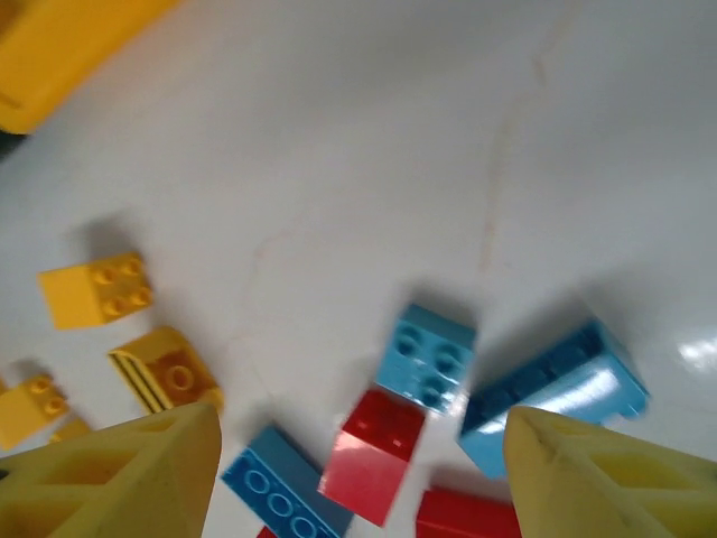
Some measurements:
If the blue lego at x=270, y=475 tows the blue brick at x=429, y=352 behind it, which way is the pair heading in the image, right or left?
Left.
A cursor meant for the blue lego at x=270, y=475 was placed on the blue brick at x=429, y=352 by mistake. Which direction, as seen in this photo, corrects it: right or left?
Left.
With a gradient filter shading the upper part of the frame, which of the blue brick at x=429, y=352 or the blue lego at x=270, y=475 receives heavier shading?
The blue brick.
